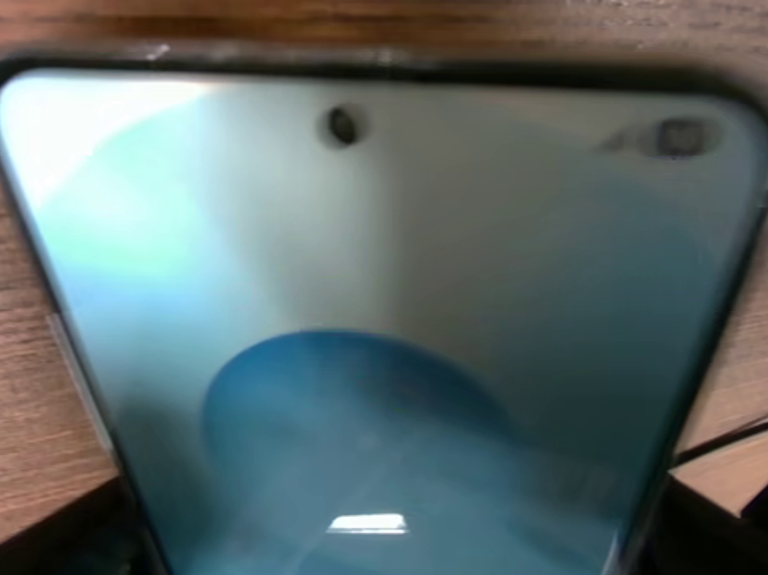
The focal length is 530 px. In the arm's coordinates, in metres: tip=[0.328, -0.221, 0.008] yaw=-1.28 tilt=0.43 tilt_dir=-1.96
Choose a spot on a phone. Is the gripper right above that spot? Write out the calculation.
Phone: at (336, 426)
Spot straight below the gripper: (398, 478)
Offset right in the image: about -0.011 m
Offset up in the image: about 0.026 m
Image right, in the arm's axes = (cos(yaw), sin(yaw)) = (cos(-1.28), sin(-1.28)) = (0.287, -0.958)
Image up, in the arm's axes = (-sin(yaw), cos(yaw)) = (0.958, 0.287)
Move = offset right * image right + offset up * image up = -0.011 * (0.287, -0.958) + 0.026 * (0.958, 0.287) = (0.022, 0.018) m
Target = tip + move = (0.328, -0.221) + (0.022, 0.018) = (0.350, -0.203) m
Length of the move = sqrt(0.022^2 + 0.018^2) = 0.028 m
Lined up (within 0.02 m)? 0.028 >= 0.02, so no
